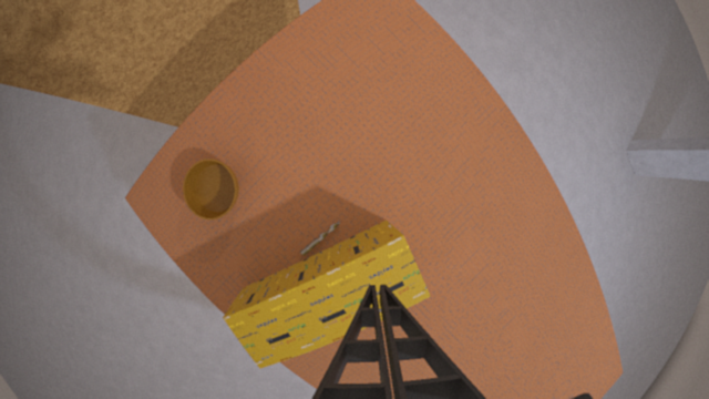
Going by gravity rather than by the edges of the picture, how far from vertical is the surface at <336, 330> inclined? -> 90 deg
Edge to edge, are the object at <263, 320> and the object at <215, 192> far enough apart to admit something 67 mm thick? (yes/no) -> Yes
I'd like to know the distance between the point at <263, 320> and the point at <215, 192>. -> 174 mm
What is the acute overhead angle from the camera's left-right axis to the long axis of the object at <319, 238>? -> 40 deg
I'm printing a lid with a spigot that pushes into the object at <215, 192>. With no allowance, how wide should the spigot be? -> 71 mm
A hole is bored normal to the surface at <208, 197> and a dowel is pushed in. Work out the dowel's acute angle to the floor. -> 90 deg
